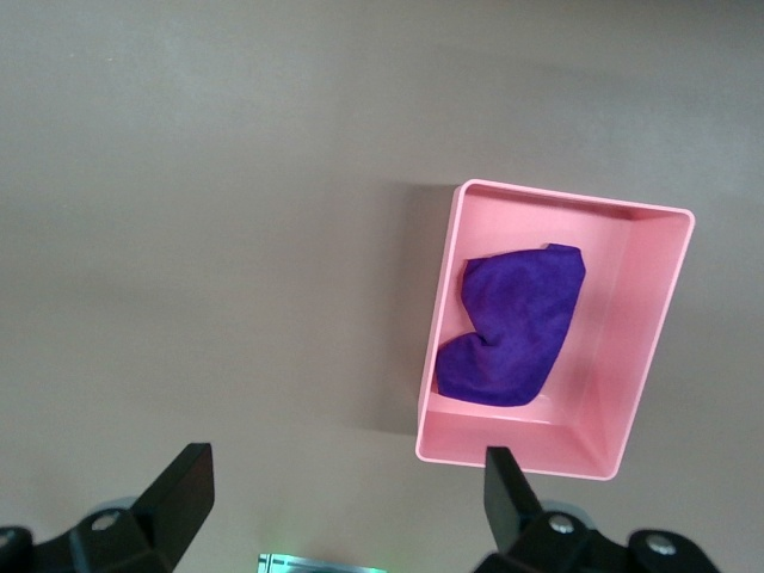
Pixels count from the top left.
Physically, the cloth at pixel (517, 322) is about 212 millimeters in length.
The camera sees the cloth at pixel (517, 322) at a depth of 554 millimeters.
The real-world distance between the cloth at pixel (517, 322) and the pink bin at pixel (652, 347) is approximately 145 millimeters.
